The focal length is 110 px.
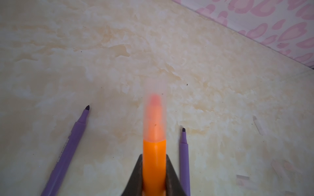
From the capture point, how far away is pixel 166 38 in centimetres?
27.9

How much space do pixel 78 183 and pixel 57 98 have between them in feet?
0.392

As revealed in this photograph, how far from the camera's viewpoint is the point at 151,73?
0.775ft

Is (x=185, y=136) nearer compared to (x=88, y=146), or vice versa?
(x=88, y=146)

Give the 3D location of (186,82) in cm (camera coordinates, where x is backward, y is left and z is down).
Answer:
(-25.7, -7.8, -3.3)

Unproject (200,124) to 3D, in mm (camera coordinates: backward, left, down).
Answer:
(-235, -101, 53)

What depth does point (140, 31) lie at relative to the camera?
26.1 cm

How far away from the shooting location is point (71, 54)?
19.7cm

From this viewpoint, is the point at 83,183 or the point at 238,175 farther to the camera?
the point at 238,175

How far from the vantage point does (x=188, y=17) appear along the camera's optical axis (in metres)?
0.333

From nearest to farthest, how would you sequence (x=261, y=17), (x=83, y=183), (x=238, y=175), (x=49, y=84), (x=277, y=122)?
(x=83, y=183), (x=49, y=84), (x=238, y=175), (x=277, y=122), (x=261, y=17)

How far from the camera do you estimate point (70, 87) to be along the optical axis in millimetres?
181

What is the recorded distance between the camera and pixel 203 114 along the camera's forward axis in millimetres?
245

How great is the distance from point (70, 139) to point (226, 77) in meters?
0.368

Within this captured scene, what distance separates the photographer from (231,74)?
31.6cm

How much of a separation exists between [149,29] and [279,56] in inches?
21.23

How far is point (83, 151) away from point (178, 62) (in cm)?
25.0
